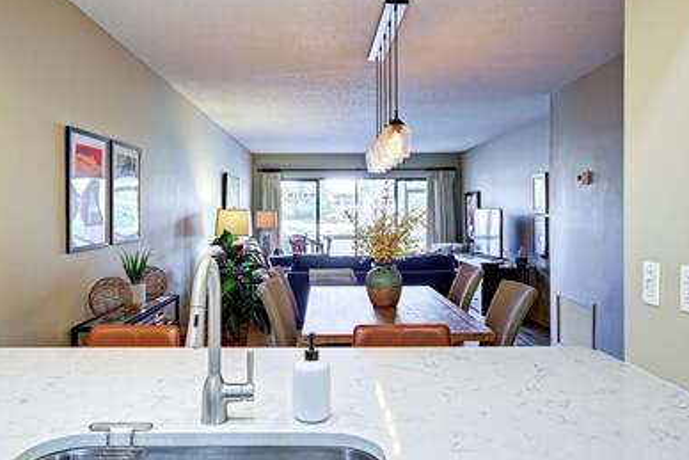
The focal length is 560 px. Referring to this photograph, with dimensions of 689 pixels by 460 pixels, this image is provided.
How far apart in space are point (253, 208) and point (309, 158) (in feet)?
4.79

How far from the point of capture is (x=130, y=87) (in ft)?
13.6

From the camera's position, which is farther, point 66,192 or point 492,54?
point 492,54

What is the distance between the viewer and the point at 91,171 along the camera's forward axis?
132 inches

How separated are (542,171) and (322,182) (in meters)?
5.10

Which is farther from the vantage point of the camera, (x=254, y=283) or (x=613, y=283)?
(x=254, y=283)

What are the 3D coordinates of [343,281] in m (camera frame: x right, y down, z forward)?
(0.00, 0.49, 5.21)

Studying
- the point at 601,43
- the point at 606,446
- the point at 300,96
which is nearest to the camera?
the point at 606,446

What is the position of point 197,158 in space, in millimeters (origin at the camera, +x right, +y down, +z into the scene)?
(-1583, -767, 6128)

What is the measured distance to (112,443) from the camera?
1.13 m

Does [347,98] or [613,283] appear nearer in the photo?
[613,283]

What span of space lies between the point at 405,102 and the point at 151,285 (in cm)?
327

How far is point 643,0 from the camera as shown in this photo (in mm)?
1549

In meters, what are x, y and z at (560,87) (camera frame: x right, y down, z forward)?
(2.06, -1.35, 5.27)

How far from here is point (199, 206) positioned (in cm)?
623

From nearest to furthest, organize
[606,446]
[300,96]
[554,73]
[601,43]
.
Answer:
1. [606,446]
2. [601,43]
3. [554,73]
4. [300,96]

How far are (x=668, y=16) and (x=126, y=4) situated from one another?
284 cm

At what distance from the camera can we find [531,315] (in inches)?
278

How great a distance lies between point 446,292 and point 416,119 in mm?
2829

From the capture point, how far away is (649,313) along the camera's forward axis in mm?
1495

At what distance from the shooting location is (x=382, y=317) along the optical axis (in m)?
3.29

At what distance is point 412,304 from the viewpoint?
3669 mm

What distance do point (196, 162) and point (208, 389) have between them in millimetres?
5149
